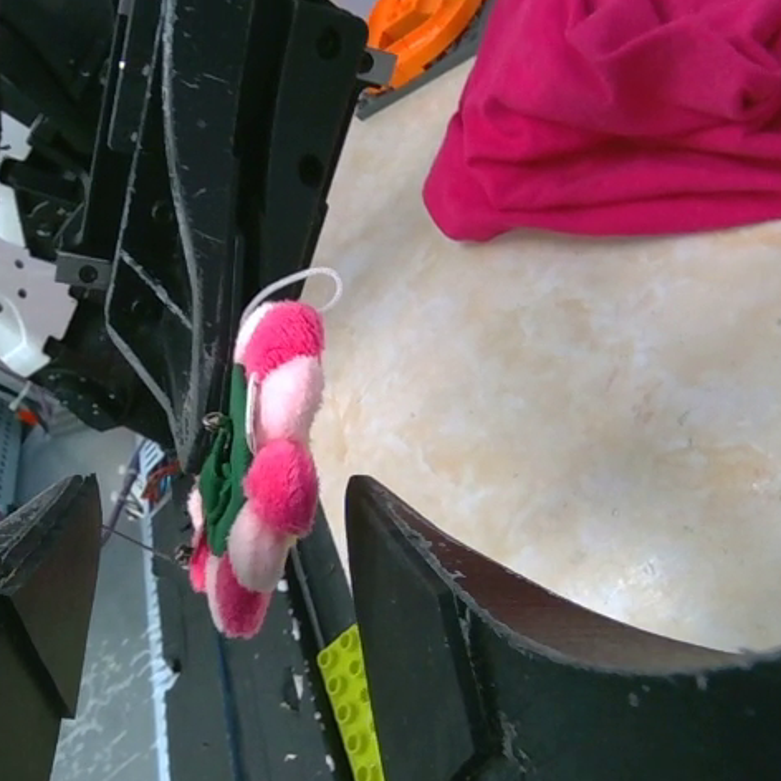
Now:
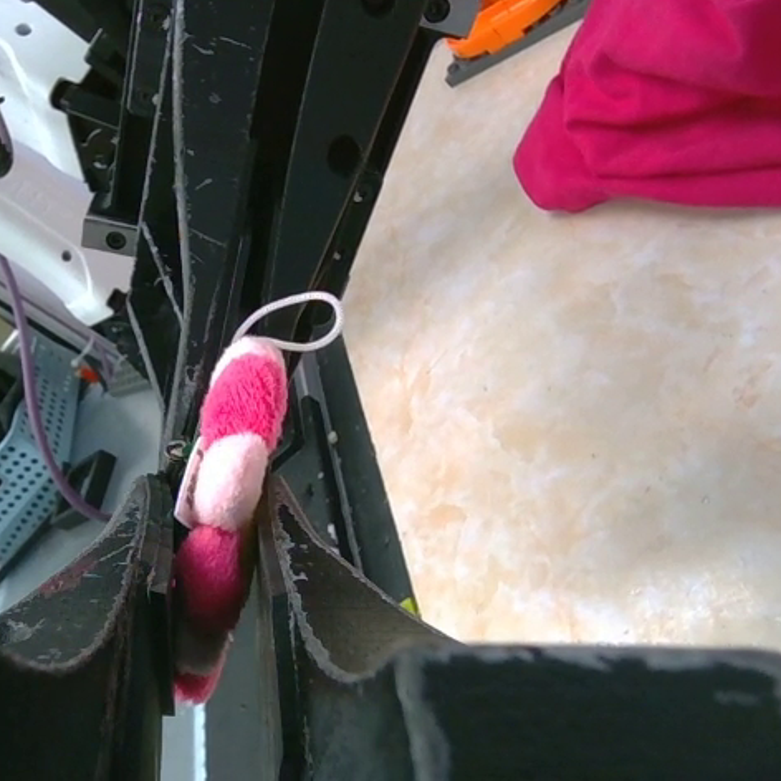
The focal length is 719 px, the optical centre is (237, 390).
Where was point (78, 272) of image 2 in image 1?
[11, 322]
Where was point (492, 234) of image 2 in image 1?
[408, 263]
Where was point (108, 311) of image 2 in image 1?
[44, 359]
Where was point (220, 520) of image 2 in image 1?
moved
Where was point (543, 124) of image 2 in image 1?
[447, 160]
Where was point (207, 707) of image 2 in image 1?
[171, 747]
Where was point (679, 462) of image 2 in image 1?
[590, 477]
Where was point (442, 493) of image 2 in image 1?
hidden
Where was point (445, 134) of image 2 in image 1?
[359, 167]
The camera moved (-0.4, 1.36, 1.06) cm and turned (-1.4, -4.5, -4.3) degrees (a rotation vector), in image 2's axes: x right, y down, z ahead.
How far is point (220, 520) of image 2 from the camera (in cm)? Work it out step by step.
Same point in image 1: it moved, so can't triangulate
Estimated depth ≈ 11.2 cm
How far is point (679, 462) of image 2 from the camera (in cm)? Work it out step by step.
Same point in image 1: (590, 477)
Lens distortion: small
Corrected for the turn = (590, 477) rotated by (1.4, 4.5, 4.3) degrees = (654, 492)
Disparity in y = 492 − 462 = 30 px
Pixels from centre = 492 − 390 = 102 px
Depth = (focal length × move down − pixels from centre × move ahead) ÷ disparity = (719 × 1.36 − 102 × 1.06) ÷ 30 = (977.84 − 108.12) ÷ 30 = 869.72 ÷ 30 = 29.0 cm
